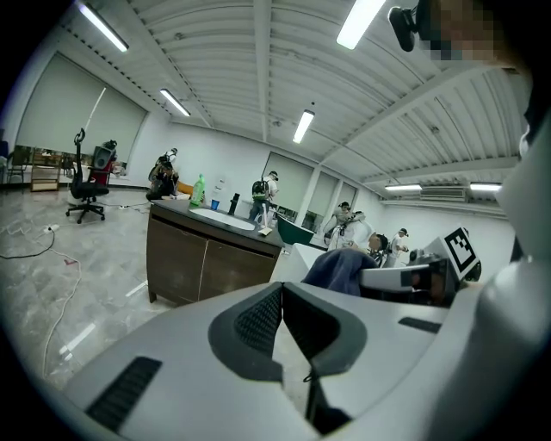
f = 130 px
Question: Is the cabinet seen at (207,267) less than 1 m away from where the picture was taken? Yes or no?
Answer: Yes

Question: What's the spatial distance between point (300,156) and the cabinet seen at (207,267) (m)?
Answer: 4.32 m

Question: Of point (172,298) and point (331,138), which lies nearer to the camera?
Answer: Point (172,298)

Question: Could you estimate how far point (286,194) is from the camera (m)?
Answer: 4.28 m

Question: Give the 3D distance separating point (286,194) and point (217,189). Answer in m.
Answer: 2.21 m

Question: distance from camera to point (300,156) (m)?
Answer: 4.06 m

